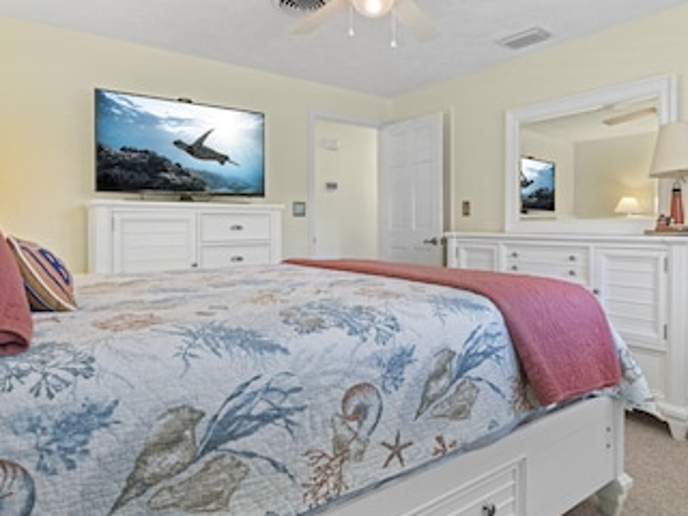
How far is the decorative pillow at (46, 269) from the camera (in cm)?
119.6
